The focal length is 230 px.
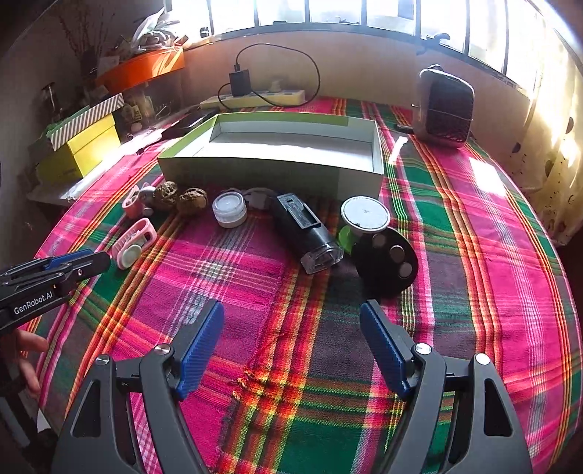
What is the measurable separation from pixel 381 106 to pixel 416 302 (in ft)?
1.736

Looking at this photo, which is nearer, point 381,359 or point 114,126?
point 381,359

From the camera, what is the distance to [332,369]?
0.107m

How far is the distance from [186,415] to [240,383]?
0.040 m

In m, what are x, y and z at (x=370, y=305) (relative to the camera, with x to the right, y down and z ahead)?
(0.038, 0.033, 0.102)

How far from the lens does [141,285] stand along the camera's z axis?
146 mm

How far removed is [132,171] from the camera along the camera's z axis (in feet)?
0.938

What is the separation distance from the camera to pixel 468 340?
0.104 meters

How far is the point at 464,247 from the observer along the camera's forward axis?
0.159 m

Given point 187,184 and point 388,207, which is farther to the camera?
point 187,184

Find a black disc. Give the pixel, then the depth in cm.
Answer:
(389, 261), 13.3 cm

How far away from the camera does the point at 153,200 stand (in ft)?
0.624

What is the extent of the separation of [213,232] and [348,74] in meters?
0.536

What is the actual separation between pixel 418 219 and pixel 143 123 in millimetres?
667

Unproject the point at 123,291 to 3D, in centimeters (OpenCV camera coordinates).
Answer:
(-13.6, 4.3, 14.2)

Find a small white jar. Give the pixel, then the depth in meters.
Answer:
[230,208], 0.175 meters

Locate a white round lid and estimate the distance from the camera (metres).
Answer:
[365, 215], 0.143 metres

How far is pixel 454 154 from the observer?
293 mm

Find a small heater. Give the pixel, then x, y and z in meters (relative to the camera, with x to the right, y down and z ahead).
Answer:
(444, 106), at (0.243, -0.210, 0.253)

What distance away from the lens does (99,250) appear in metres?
0.175

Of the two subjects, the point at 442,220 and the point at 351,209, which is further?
the point at 442,220
